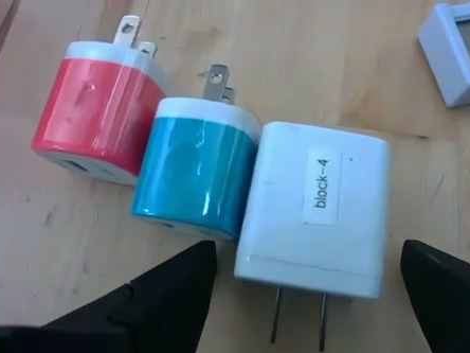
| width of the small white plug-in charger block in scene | 3.6 cm |
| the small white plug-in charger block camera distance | 8.5 cm |
